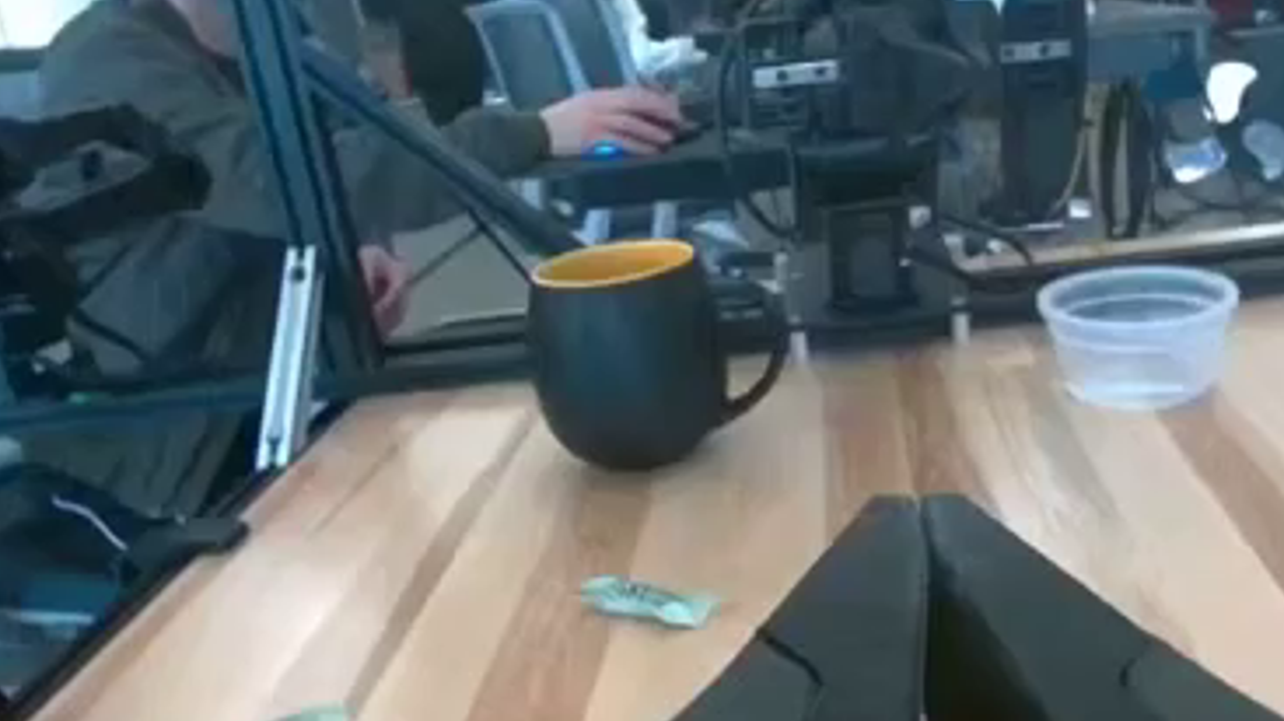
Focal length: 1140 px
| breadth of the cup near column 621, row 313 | 0.123 m |
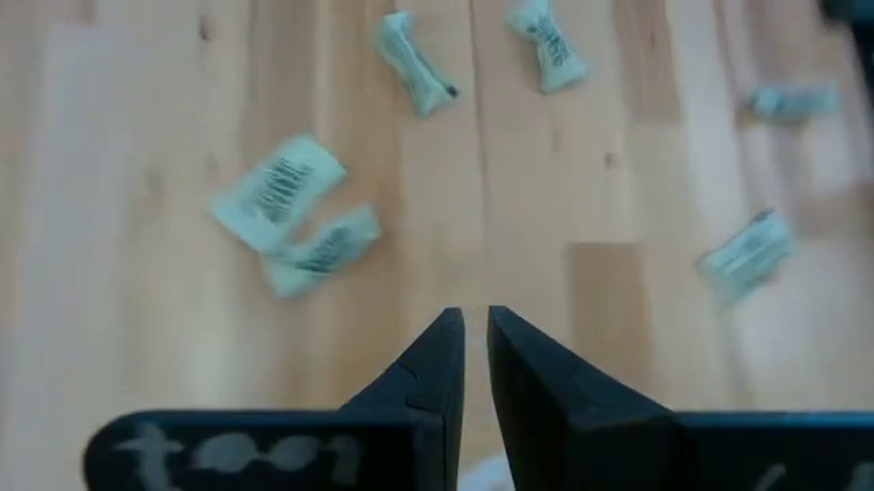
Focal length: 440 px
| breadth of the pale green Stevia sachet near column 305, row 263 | 0.021 m |
